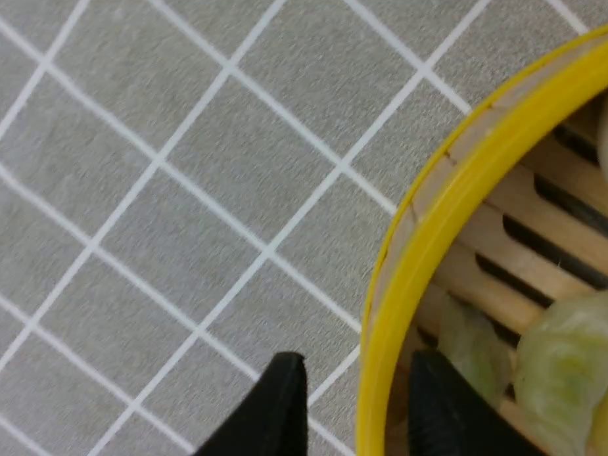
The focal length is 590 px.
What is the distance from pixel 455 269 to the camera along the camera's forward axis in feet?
0.58

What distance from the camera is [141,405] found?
230mm

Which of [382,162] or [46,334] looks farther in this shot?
[46,334]

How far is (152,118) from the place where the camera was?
0.21 m

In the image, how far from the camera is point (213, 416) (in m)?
0.23

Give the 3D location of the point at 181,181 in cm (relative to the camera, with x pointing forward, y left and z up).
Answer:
(21.1, 4.2, 1.6)

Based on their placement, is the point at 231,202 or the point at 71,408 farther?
the point at 71,408

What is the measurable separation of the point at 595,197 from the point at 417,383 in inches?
3.64

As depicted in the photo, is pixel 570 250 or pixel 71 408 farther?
pixel 71 408

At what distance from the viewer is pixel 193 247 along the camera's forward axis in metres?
0.21

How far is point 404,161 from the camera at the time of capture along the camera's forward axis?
0.20m

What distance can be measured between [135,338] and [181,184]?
6.1 centimetres

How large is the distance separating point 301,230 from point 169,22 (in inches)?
3.21

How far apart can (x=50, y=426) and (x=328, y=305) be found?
12.1cm

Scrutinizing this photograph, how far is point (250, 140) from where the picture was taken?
206mm

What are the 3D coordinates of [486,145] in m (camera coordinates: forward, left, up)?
(0.134, -0.041, 0.019)

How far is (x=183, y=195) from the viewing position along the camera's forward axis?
212 mm

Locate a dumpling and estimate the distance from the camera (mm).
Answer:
(568,349), 161 mm
